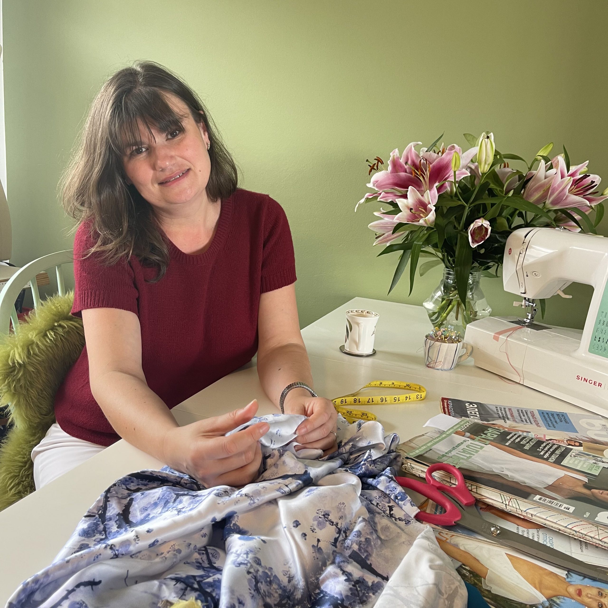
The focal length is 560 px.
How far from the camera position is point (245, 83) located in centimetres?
191

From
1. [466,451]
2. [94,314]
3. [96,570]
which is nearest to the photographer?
[96,570]

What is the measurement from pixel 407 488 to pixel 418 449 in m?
0.09

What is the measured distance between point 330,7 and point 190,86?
577 millimetres

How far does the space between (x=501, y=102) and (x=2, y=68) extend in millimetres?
2030

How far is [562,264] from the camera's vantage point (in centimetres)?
114

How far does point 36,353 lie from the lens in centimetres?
126

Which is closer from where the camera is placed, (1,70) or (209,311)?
(209,311)

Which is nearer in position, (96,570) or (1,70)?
(96,570)

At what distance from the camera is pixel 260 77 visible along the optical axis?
6.17 ft

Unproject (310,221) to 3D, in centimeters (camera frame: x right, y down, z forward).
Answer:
(2, -28, 191)

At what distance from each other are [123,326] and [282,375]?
0.33 metres

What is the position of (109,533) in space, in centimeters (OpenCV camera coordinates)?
(-22, 26, 62)

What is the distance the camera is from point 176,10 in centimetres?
195

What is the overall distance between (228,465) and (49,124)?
6.78 ft

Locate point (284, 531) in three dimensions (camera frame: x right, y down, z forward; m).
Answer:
(-0.02, 0.26, 0.62)

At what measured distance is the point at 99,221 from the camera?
1.19 m

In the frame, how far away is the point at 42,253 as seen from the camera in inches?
96.8

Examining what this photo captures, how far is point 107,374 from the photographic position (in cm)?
100

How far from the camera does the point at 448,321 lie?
141cm

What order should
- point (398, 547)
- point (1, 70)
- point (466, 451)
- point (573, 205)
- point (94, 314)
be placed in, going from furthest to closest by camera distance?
point (1, 70) → point (573, 205) → point (94, 314) → point (466, 451) → point (398, 547)

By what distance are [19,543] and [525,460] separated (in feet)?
2.28
